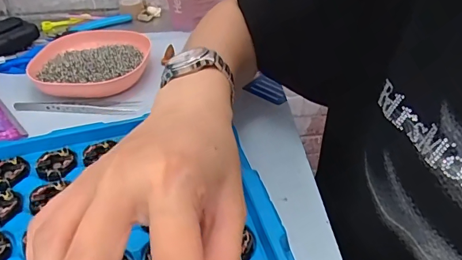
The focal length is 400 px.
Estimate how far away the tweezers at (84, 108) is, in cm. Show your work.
Edge pixels: (13, 106), (139, 109)
Actual size across the view ≈ 13.6 cm
Size in pixels = √((139 − 13)² + (109 − 106)²) = 126 px
Distance from the camera = focal length × actual size / size in pixels = 400 × 13.6 / 126 = 43.2 cm
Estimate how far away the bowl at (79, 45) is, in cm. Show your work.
Edge pixels: (28, 63), (148, 63)
Actual size across the view ≈ 14.6 cm
Size in pixels = 148 − 28 = 120 px
Distance from the camera = focal length × actual size / size in pixels = 400 × 14.6 / 120 = 48.7 cm
